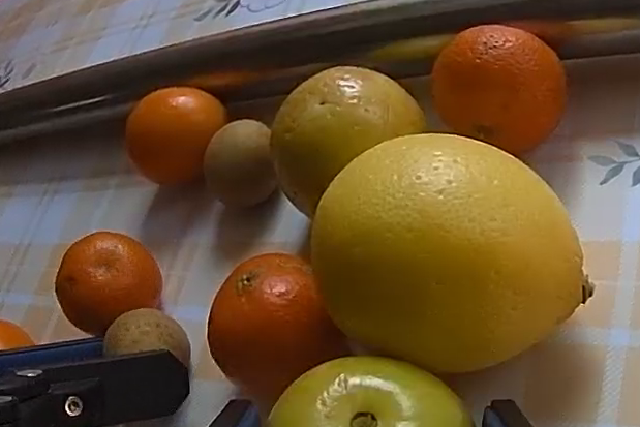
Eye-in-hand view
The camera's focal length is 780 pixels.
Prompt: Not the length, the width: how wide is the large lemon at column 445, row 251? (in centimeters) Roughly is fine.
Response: ~6 cm.

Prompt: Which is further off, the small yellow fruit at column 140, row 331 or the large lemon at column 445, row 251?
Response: The small yellow fruit.

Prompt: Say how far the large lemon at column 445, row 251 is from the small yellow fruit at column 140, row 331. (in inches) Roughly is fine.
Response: ~4 in.

